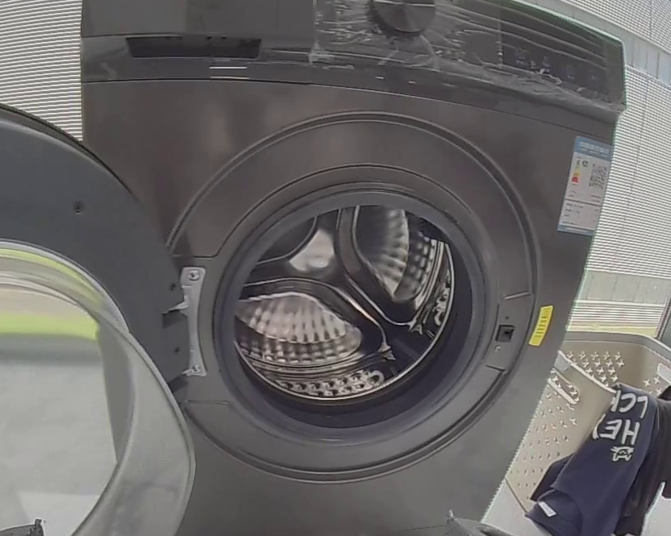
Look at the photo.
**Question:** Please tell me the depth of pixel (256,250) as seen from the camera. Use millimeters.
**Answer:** 422 mm

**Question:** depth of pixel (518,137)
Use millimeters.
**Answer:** 441 mm

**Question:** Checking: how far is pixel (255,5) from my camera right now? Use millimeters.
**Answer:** 342 mm

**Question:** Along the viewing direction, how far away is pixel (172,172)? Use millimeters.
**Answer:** 376 mm

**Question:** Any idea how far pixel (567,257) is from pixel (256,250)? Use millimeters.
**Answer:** 376 mm

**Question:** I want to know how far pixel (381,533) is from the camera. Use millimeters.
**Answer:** 604 mm

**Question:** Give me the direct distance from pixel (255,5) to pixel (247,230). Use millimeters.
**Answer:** 213 mm

